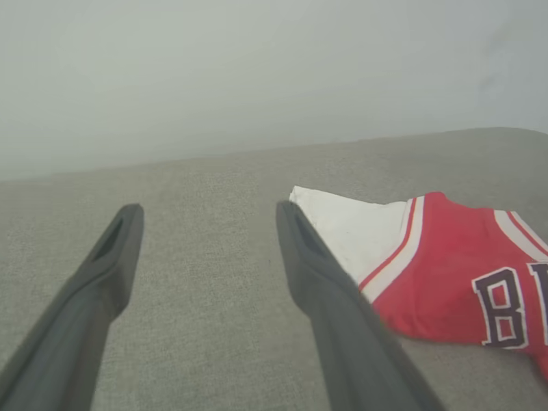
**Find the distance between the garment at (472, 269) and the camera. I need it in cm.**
26

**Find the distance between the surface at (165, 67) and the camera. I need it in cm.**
53

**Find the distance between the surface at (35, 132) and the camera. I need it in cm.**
51

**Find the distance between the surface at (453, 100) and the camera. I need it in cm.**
79

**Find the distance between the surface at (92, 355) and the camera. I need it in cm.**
7

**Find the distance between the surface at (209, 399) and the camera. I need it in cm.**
21

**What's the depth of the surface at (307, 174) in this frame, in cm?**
43

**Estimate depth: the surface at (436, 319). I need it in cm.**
25

